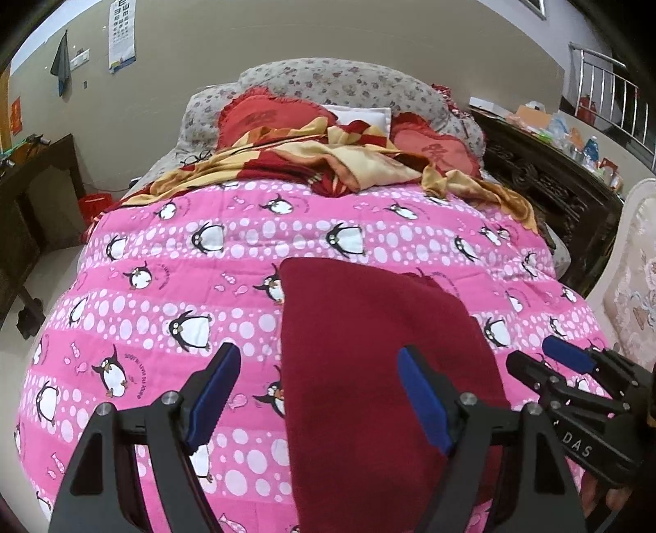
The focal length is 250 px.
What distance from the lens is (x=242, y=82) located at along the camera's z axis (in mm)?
717

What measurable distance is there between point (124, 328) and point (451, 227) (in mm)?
482

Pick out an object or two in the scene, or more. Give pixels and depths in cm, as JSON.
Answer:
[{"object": "floral headboard", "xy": [328, 82], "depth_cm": 72.7}, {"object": "dark red garment", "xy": [369, 349], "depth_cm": 18.8}, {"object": "pink penguin quilt", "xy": [164, 287], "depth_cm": 27.5}]

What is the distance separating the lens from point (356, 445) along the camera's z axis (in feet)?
0.446

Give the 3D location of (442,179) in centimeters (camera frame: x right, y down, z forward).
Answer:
(26.6, -21.4, 45.6)

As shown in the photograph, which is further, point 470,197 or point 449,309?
point 470,197

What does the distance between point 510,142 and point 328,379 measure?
1.416 metres

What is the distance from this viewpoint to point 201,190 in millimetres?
371

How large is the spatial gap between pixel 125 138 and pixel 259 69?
882 mm

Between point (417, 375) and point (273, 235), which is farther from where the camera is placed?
point (273, 235)

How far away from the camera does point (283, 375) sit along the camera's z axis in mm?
177

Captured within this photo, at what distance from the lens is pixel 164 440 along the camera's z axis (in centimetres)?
5.0

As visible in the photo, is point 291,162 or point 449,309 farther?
point 291,162

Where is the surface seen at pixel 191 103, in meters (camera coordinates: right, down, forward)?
(-0.488, -0.687, 0.707)

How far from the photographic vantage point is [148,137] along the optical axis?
3.181 feet

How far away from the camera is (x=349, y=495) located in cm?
11.3

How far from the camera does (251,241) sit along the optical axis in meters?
0.333

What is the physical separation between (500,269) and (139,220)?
632 mm
